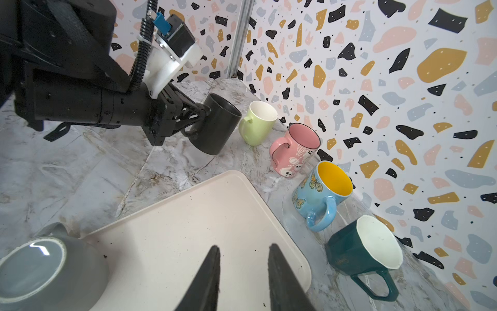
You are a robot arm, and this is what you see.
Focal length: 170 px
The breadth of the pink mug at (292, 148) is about 3.3 inches.
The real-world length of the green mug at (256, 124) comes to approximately 4.8 inches.
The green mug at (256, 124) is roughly 3.0 inches across.
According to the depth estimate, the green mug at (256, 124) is 18.1 inches from the camera.
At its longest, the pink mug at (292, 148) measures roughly 5.4 inches.
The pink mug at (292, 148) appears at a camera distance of 16.2 inches.
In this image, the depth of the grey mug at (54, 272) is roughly 6.7 inches.
